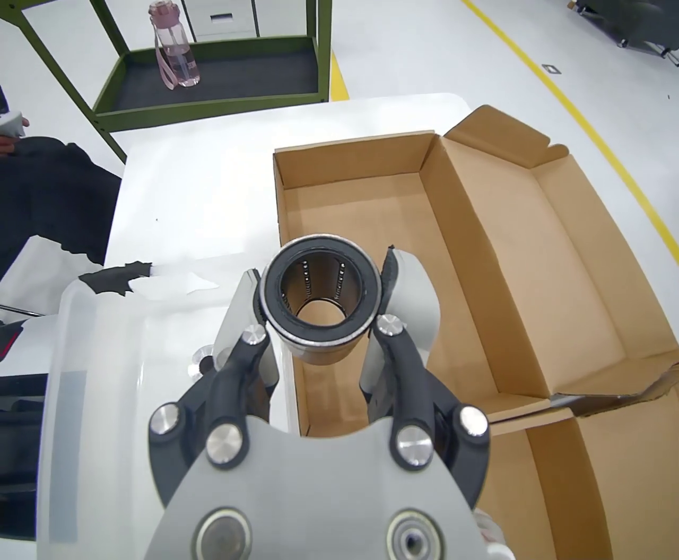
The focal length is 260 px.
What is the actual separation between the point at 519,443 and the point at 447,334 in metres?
0.126

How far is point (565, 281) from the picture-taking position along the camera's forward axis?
28.2cm

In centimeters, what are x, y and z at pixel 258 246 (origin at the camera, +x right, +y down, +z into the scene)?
(-9.5, -3.2, 33.3)

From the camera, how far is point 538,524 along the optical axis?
21.2 centimetres

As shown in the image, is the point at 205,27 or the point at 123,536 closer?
the point at 123,536

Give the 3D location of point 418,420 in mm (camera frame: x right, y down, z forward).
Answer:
(22, 37, 61)

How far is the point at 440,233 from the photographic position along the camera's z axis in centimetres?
33.0

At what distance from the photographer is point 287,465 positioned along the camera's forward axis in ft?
0.178

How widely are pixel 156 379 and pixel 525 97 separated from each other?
7.029ft

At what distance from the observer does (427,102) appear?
1.416 ft

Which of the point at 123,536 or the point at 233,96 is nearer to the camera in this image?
the point at 123,536

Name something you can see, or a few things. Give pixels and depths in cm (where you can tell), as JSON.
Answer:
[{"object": "green cart", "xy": [211, 79], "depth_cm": 76.5}, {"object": "pink bottle", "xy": [177, 46], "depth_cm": 67.5}, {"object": "steel linear bearing", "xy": [321, 298]}]

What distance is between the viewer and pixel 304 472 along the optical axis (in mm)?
53

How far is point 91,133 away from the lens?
128.6 centimetres

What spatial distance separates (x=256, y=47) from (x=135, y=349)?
977 mm

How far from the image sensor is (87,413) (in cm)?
25.6

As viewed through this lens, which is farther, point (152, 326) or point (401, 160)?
point (401, 160)

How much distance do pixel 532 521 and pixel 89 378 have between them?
1.585 feet
